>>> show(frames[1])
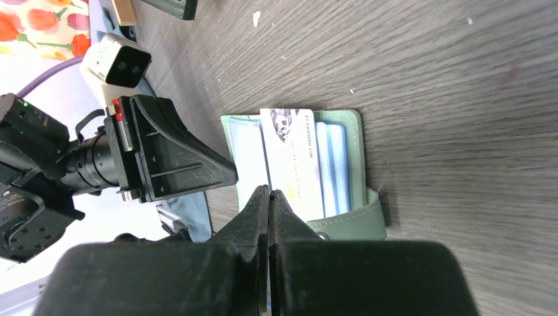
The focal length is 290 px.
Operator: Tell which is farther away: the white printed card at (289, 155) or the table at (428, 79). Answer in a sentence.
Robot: Out of the white printed card at (289, 155) and the table at (428, 79), the one further from the camera is the white printed card.
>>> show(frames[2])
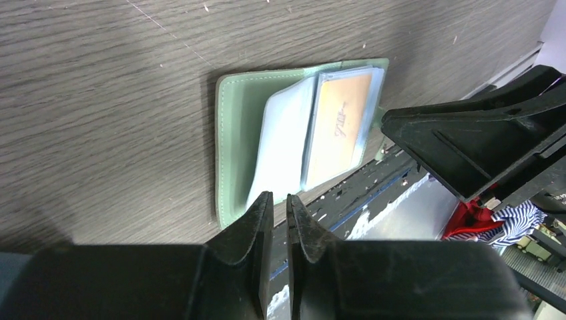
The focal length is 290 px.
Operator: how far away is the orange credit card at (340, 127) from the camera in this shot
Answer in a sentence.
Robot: The image puts the orange credit card at (340, 127) at a depth of 22.4cm.
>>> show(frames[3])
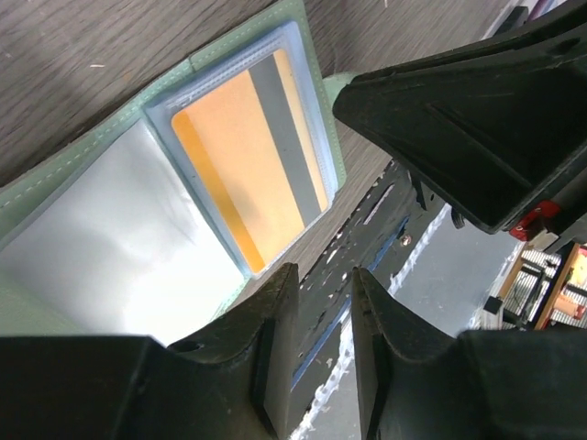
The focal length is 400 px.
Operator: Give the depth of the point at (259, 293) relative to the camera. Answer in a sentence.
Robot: Measured from the camera, the point at (259, 293) is 11.0cm away.
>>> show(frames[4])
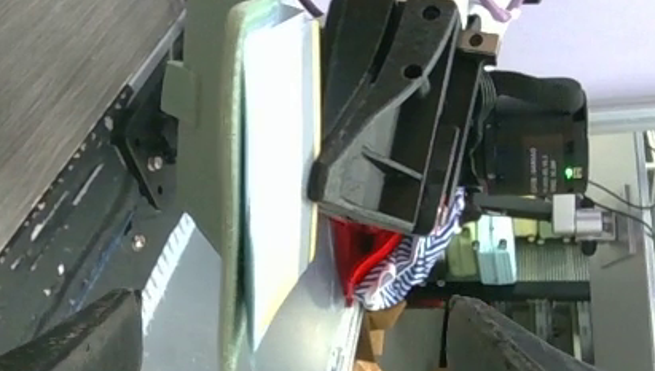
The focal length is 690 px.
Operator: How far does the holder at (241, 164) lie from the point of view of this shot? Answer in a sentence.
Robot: Along the camera's viewing axis, the holder at (241, 164) is 17.0cm out.
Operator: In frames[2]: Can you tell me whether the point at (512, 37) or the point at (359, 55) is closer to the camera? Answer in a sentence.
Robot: Between the point at (512, 37) and the point at (359, 55), the one more in the foreground is the point at (359, 55).
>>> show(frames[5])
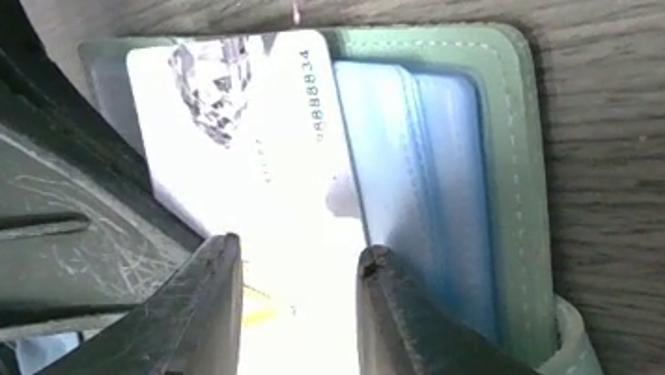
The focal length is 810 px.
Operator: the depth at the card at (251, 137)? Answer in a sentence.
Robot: The card at (251, 137) is at a depth of 16.4cm.
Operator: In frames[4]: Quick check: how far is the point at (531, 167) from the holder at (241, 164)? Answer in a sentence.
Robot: The point at (531, 167) and the holder at (241, 164) sit about 22.6cm from each other.
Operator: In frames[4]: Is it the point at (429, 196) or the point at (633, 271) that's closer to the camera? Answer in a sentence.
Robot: Of the point at (633, 271) and the point at (429, 196), the one nearer the lens is the point at (429, 196).
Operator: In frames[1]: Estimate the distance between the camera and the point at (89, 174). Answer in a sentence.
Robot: The point at (89, 174) sits 28.0cm from the camera.
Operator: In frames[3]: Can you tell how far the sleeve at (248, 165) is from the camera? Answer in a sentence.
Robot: The sleeve at (248, 165) lies at roughly 16.3cm from the camera.
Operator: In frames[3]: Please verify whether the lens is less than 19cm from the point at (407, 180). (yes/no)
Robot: No.
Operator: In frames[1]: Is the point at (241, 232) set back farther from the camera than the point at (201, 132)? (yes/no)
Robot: No.
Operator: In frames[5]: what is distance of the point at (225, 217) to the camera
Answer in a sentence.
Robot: The depth of the point at (225, 217) is 18.0cm.
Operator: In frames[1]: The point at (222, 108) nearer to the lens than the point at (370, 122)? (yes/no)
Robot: No.
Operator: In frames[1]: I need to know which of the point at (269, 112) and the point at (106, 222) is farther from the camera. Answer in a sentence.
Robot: Given the point at (269, 112) and the point at (106, 222), the farther one from the lens is the point at (106, 222).
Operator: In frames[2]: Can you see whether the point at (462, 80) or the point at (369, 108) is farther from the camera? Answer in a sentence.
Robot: Of the point at (462, 80) and the point at (369, 108), the one with the larger depth is the point at (462, 80).
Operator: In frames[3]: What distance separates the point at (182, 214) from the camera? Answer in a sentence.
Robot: Measured from the camera, the point at (182, 214) is 15.1cm away.
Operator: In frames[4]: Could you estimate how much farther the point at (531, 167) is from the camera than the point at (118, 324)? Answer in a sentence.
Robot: With the point at (118, 324) set to zero depth, the point at (531, 167) sits at 23.7cm.
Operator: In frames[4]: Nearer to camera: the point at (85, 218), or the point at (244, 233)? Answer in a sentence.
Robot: Looking at the point at (85, 218) and the point at (244, 233), what sits nearer the lens is the point at (244, 233).
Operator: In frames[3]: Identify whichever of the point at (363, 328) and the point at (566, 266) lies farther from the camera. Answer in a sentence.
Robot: Of the point at (363, 328) and the point at (566, 266), the one with the larger depth is the point at (566, 266).
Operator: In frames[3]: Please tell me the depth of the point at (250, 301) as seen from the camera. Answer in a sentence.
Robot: The point at (250, 301) appears at a camera distance of 10.5cm.
